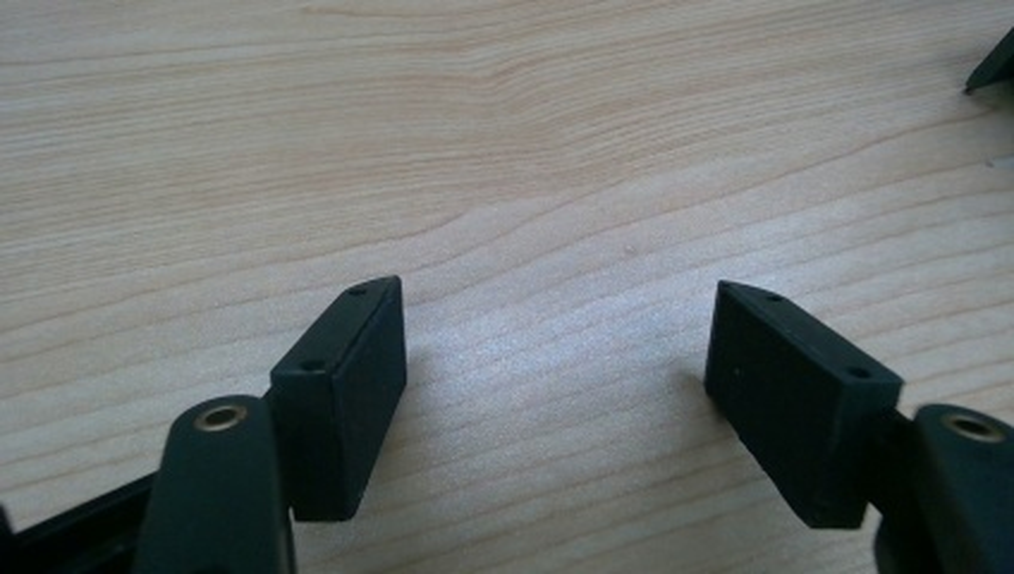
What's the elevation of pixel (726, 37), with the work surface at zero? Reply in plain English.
It's 0.0 cm up.

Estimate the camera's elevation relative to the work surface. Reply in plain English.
It's 10.6 cm up.

